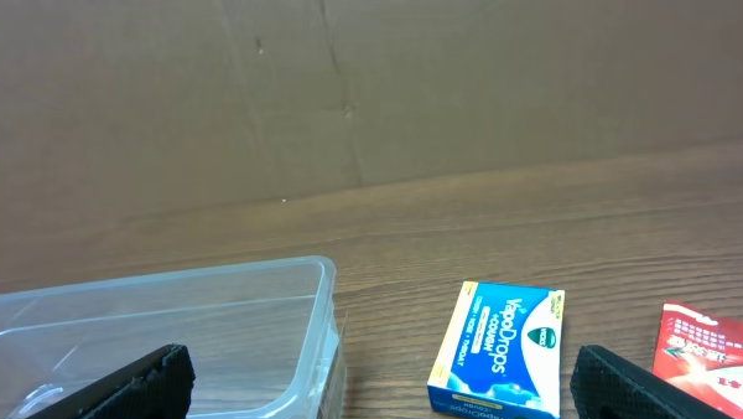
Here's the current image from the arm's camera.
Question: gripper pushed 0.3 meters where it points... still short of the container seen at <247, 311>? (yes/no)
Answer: no

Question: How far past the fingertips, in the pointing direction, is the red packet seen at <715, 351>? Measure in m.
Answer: roughly 0.120 meters

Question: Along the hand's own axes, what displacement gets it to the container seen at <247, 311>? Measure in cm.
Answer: 10.6 centimeters left, then 13.0 centimeters down, then 19.2 centimeters forward

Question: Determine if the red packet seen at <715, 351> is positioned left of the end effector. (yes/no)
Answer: no

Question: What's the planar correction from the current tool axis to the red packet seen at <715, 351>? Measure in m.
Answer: 0.208 meters right, then 0.104 meters down

